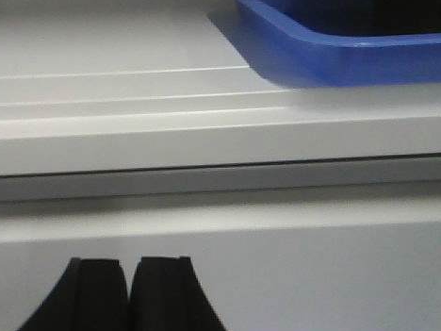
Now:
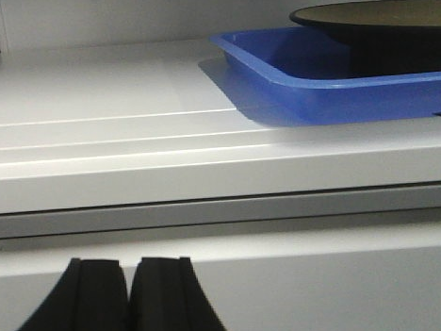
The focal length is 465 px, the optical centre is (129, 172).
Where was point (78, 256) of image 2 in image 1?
[76, 222]
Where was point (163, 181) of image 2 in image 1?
[169, 146]
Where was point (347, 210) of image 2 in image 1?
[364, 181]
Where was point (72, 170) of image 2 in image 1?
[70, 131]
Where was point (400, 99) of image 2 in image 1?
[431, 61]
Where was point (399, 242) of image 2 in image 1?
[416, 215]
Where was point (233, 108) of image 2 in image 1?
[245, 66]
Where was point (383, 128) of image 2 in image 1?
[410, 92]
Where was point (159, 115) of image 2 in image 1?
[166, 71]
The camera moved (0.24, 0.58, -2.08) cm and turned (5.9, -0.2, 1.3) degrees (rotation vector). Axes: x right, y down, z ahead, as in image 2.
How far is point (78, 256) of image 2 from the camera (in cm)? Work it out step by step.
In image 1: (76, 222)
Lens distortion: small
With the camera's turn undone = (76, 222) rotated by (-5.9, 0.2, -1.3) degrees = (78, 272)
Disparity in y = 272 - 256 = 16 px
Pixels from centre = 272 - 172 = 100 px
Depth = (focal length · move down - pixels from centre · move ahead) / disparity = (465 · 0.58 - 100 · (-2.08)) / 16 = (269.7 - (-208)) / 16 = 477.7 / 16 = 29.9 cm
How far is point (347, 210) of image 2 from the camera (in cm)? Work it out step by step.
In image 1: (364, 181)
Lens distortion: small
With the camera's turn undone = (364, 181) rotated by (-5.9, 0.2, -1.3) degrees = (368, 224)
Disparity in x = 368 - 347 = 21 px
Pixels from centre = 368 - 129 = 239 px
Depth = (focal length · move right - pixels from centre · move ahead) / disparity = (465 · 0.24 - 239 · (-2.08)) / 21 = (111.6 - (-497.12)) / 21 = 608.72 / 21 = 29.0 cm
